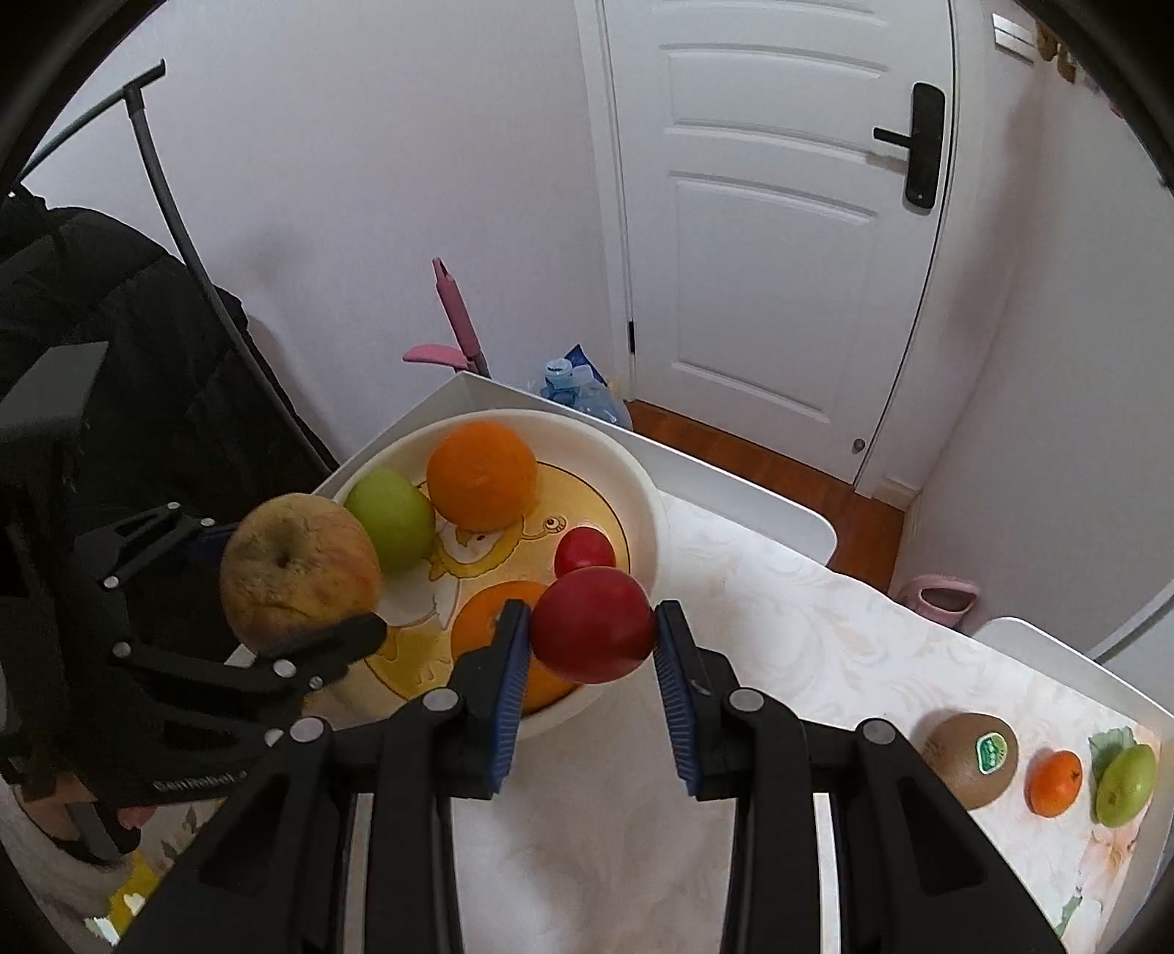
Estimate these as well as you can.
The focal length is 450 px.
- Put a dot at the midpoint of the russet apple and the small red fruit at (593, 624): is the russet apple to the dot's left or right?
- Left.
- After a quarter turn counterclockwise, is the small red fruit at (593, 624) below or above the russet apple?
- Above.
